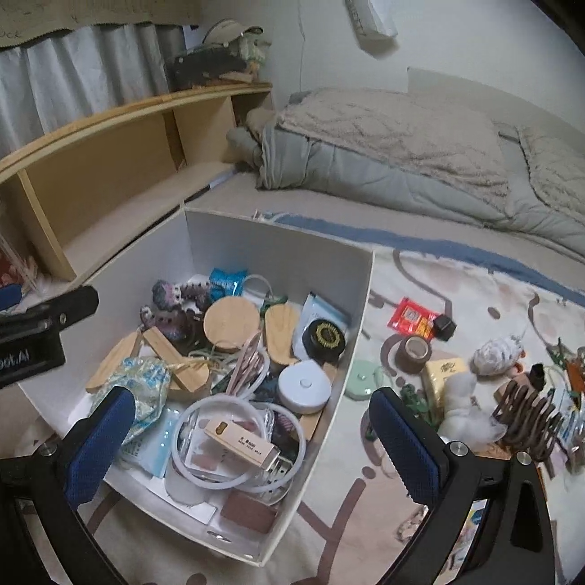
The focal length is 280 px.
To put the red packet where the round wooden lid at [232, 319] is, should it go right or left in the photo? Answer: Left
Is the round wooden lid narrow enough for the jaws at an opening of 3.6in? Return a boolean. Answer: True
